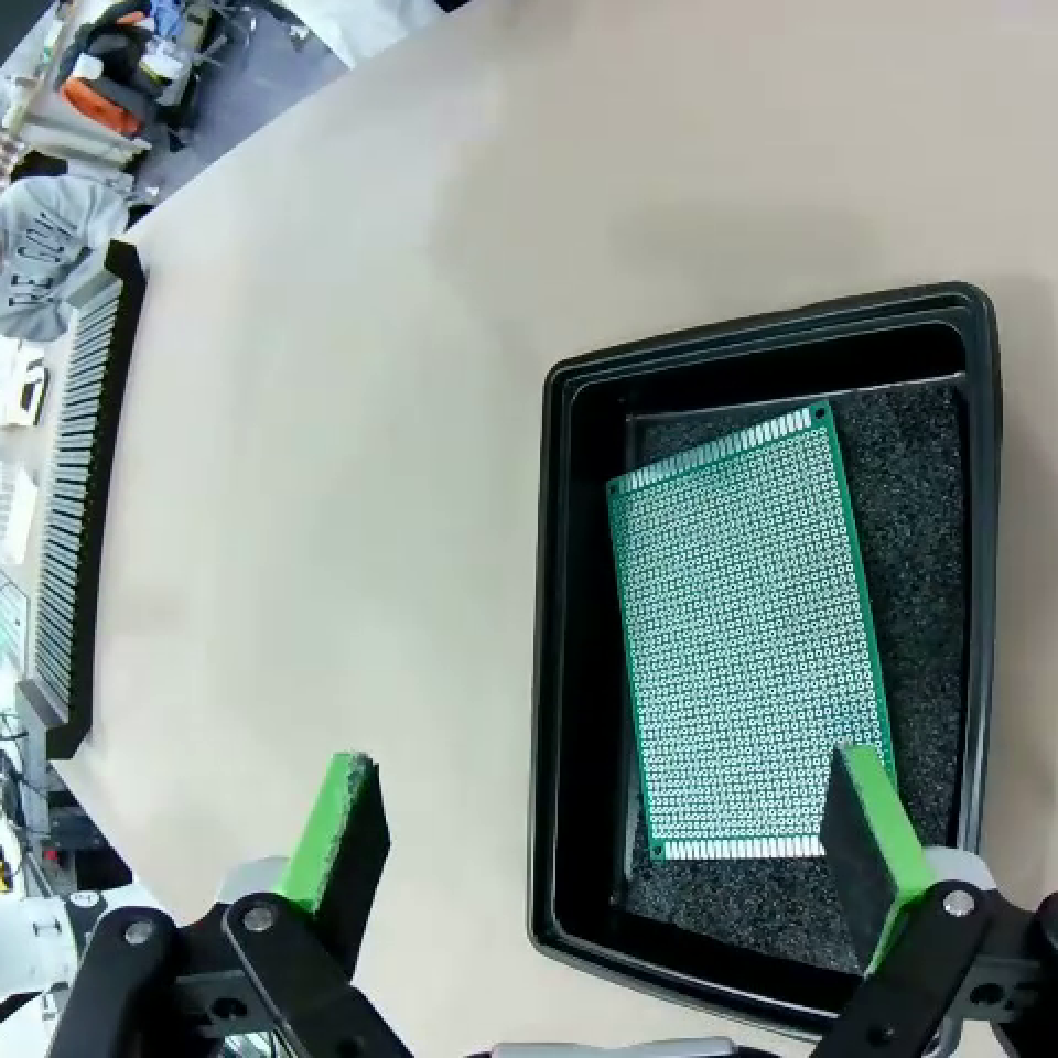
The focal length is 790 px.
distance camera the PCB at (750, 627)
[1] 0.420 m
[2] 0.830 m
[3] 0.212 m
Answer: [3] 0.212 m
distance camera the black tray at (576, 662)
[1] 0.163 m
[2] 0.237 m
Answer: [2] 0.237 m
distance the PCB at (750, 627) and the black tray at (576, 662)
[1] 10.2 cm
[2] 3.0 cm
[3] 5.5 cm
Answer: [3] 5.5 cm
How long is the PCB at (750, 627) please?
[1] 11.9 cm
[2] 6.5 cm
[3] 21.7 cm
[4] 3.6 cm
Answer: [1] 11.9 cm
